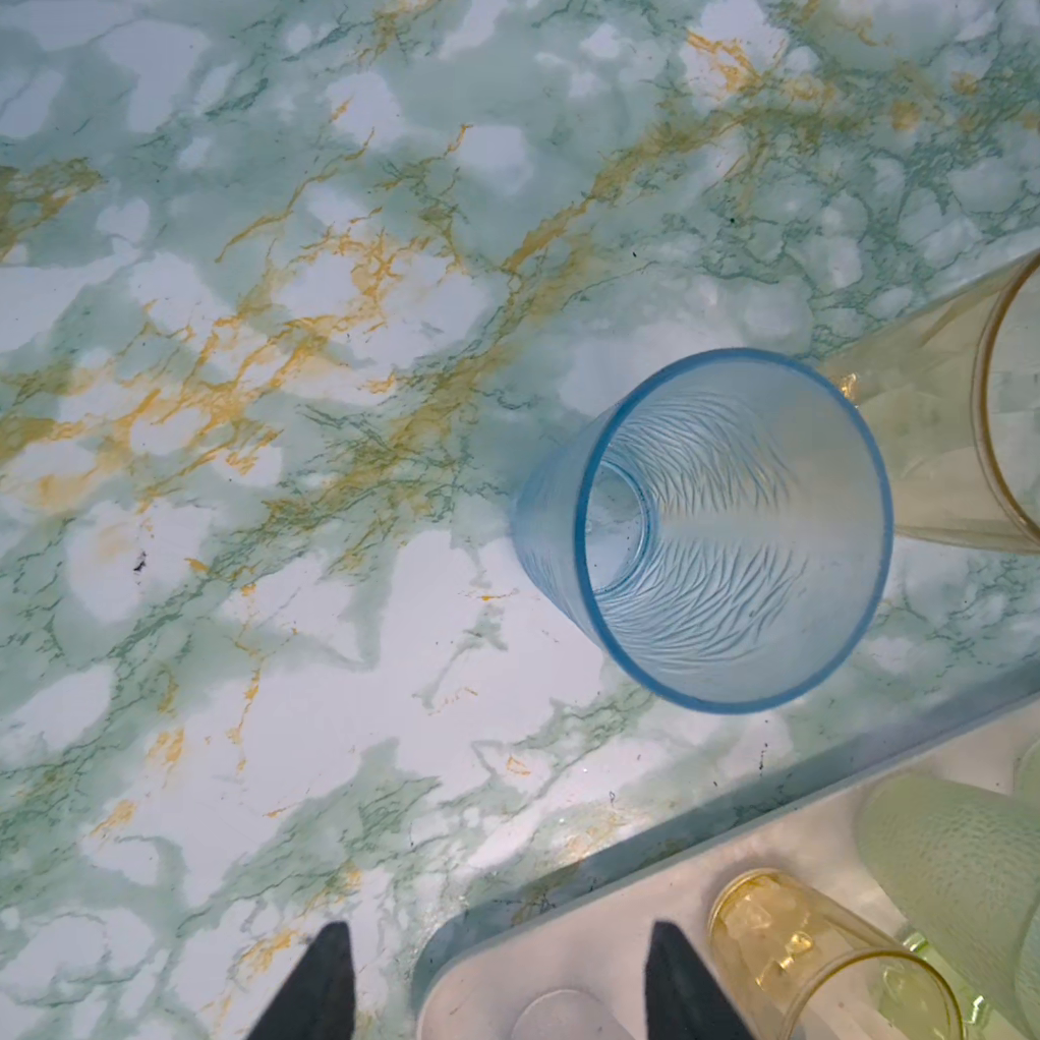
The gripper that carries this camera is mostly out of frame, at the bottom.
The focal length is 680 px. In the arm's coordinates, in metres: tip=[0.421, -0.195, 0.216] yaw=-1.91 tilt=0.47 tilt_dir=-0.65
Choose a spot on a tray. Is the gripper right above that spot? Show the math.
Tray: at (579, 947)
Where the gripper would land: (414, 682)
Offset right in the picture: about 0.074 m
Offset up in the picture: about -0.116 m
Picture right, in the arm's axes = (cos(yaw), sin(yaw)) = (cos(-1.91), sin(-1.91)) = (-0.333, -0.943)
Picture up, in the arm's axes = (-sin(yaw), cos(yaw)) = (0.943, -0.333)
Move = offset right * picture right + offset up * picture up = 0.074 * (-0.333, -0.943) + (-0.116) * (0.943, -0.333) = (-0.134, -0.031) m
Goal = tip + move = (0.421, -0.195) + (-0.134, -0.031) = (0.287, -0.226) m
Distance to move = sqrt((-0.134)^2 + (-0.031)^2) = 0.138 m
Lined up (within 0.02 m)? 0.138 >= 0.02, so no
